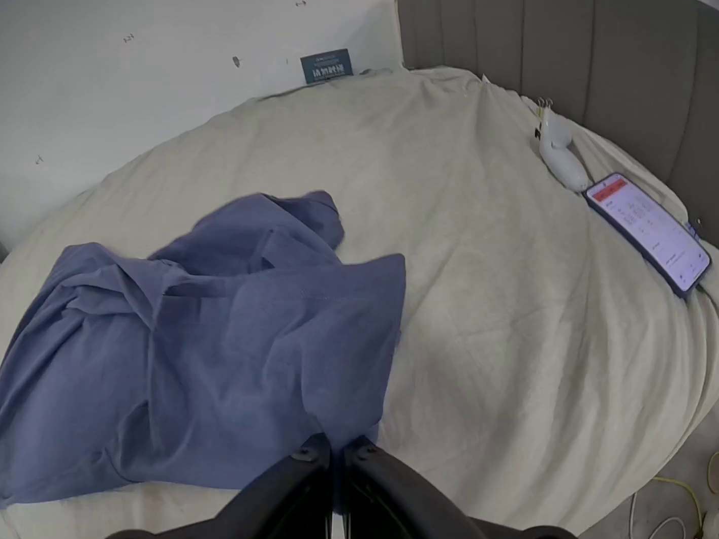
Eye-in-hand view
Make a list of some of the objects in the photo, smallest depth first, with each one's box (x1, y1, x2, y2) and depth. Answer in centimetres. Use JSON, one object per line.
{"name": "white handheld device", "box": [540, 106, 589, 193], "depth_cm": 24.9}
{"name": "dark teal box", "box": [301, 49, 353, 84], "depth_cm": 81.4}

